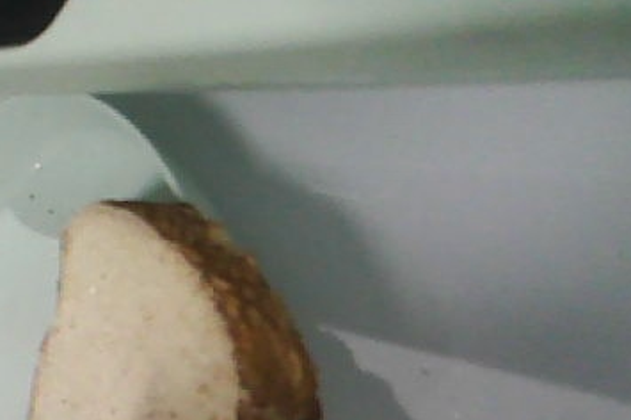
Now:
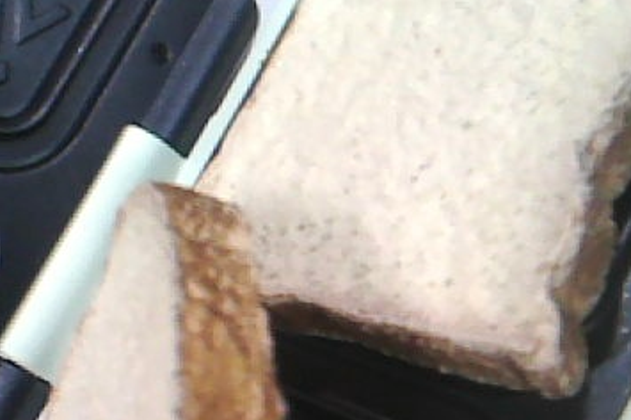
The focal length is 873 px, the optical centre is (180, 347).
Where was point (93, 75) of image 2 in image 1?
out of view
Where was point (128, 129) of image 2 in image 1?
out of view
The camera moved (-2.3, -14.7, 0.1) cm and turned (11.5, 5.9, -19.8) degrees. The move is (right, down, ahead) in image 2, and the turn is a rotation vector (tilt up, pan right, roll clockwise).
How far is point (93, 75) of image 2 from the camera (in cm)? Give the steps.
In image 1: out of view, so can't triangulate
Depth ≈ 24.7 cm
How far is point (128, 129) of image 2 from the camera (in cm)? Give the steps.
In image 1: out of view, so can't triangulate
Depth ≈ 25.1 cm
